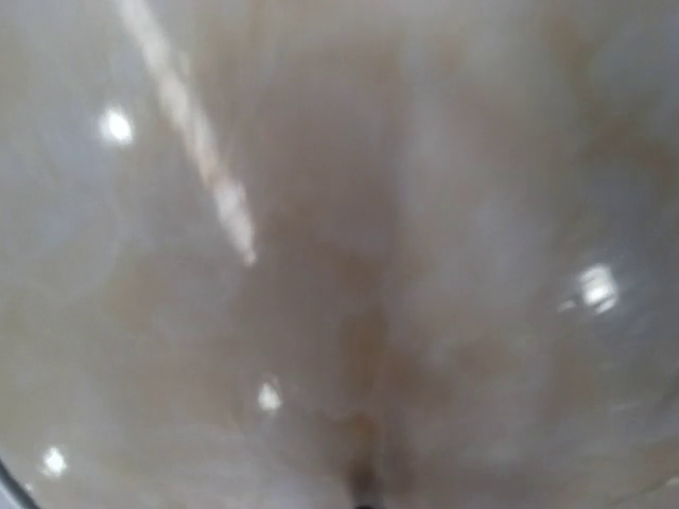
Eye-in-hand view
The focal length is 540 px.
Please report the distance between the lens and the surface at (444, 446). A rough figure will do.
10 cm
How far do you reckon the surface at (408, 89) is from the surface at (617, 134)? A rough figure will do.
3 cm
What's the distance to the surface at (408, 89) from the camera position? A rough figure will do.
8 cm
